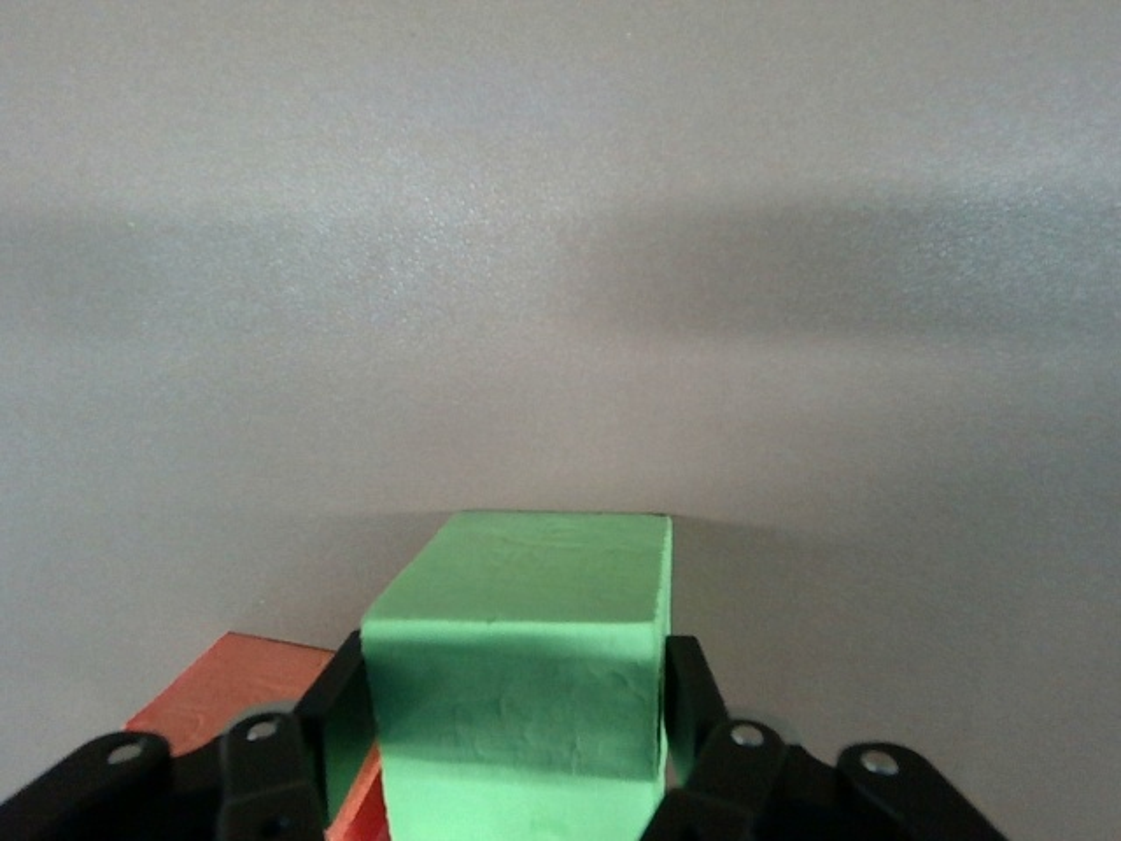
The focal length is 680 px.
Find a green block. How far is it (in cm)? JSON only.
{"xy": [512, 649], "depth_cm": 12.9}
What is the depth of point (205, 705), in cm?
18.2
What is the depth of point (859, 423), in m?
0.171
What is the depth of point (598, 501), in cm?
18.6
